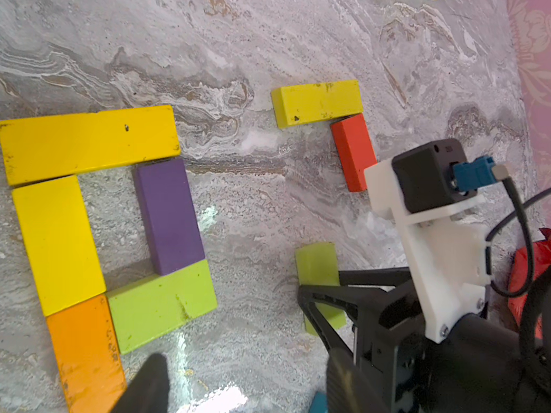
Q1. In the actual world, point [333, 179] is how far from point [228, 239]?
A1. 0.112 metres

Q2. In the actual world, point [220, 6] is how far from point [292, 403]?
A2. 0.279 metres

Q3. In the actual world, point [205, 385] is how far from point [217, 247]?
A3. 0.081 metres

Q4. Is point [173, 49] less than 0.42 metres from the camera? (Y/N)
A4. Y

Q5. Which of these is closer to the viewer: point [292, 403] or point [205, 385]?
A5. point [205, 385]

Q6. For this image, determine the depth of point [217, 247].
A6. 0.243 metres

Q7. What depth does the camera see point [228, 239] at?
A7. 0.249 metres

